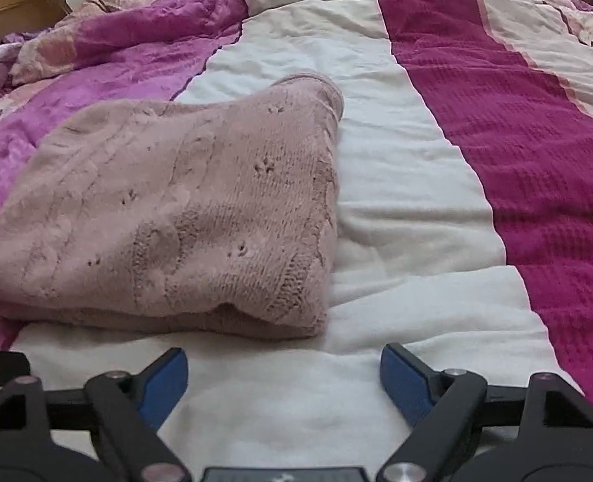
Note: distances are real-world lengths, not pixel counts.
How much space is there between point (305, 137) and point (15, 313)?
199 millimetres

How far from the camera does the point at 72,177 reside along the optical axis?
0.788ft

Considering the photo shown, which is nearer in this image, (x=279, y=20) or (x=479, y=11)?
(x=479, y=11)

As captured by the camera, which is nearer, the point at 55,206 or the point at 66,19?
the point at 55,206

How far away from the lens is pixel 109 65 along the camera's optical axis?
0.735 metres

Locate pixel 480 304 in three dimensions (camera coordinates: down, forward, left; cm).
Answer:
(2.8, 17.1, -8.3)

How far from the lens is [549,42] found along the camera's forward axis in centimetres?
50.7

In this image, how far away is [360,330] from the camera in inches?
6.71

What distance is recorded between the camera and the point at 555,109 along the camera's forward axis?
342 mm

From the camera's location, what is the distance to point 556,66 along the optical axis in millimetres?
431

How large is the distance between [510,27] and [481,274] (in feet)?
1.986

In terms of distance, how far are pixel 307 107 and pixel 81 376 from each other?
193 mm

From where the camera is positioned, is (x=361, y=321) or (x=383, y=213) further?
(x=383, y=213)

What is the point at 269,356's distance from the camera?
0.169m

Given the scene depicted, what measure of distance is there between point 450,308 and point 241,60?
1.666ft

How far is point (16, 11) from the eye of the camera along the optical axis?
4.290 feet

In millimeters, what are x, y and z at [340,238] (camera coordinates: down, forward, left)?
(-1, 227, -24)

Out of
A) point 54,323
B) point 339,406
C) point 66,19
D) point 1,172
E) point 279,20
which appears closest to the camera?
point 339,406

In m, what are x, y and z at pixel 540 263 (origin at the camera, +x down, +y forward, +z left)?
(0.011, 0.200, -0.135)

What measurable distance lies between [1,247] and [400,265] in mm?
228

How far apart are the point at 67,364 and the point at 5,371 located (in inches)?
1.31

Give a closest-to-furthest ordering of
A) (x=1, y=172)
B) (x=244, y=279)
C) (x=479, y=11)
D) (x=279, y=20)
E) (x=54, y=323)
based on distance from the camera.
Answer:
(x=244, y=279) → (x=54, y=323) → (x=1, y=172) → (x=479, y=11) → (x=279, y=20)

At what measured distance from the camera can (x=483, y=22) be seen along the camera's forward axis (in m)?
0.586
